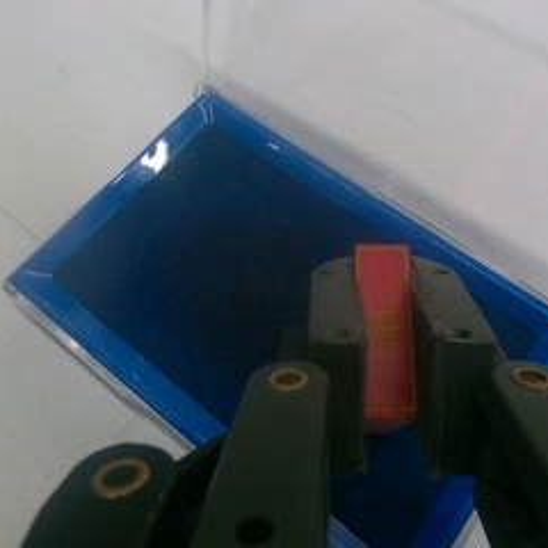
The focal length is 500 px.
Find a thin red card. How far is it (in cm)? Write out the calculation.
Location: (384, 343)
Edge pixels: (381, 246), (392, 430)
Size in the image = sqrt((392 - 381)^2 + (430 - 246)^2) = 184 px
Actual size ≈ 3.8 cm
Distance = focal length * actual size / size in the image = 500 * 3.8 / 184 = 10.3 cm
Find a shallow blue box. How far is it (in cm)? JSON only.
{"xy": [195, 229], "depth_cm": 14.3}
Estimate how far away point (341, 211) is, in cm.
14.5
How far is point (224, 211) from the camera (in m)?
0.145
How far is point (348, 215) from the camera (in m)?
0.144
